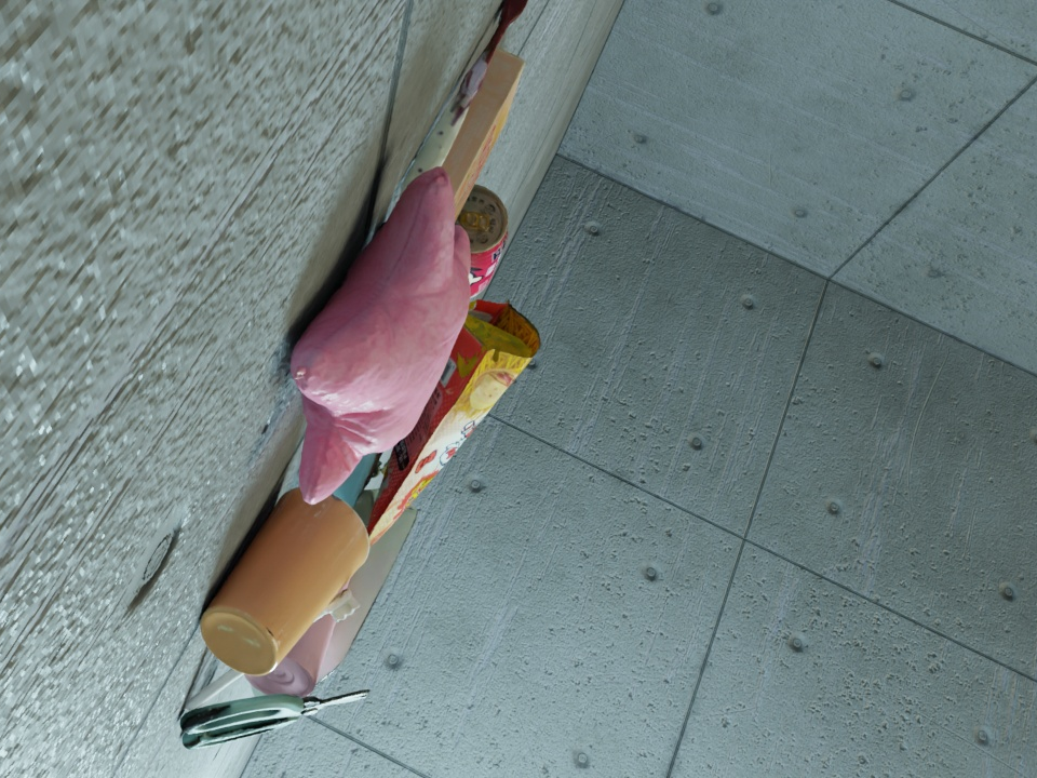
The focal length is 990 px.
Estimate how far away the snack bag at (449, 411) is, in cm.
77.6
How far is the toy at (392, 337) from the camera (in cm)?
55.2
